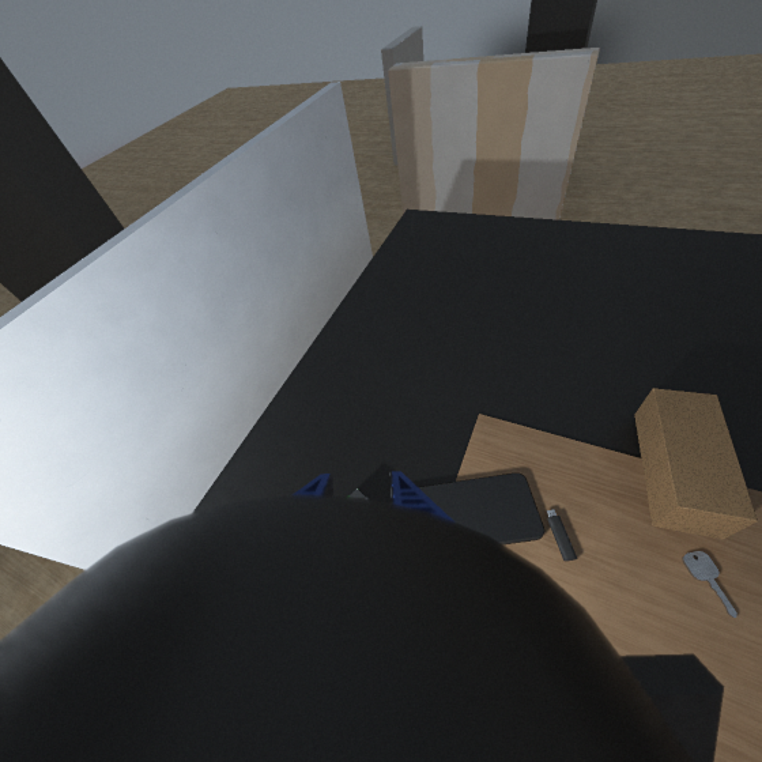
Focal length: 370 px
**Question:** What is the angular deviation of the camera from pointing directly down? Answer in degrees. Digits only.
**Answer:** 39

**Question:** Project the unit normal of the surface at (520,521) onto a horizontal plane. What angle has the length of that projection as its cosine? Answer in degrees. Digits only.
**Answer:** 90

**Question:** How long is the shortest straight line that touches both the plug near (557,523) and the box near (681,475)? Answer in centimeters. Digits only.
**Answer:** 8.2

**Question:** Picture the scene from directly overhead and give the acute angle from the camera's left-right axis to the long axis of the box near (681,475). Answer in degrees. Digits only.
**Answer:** 75

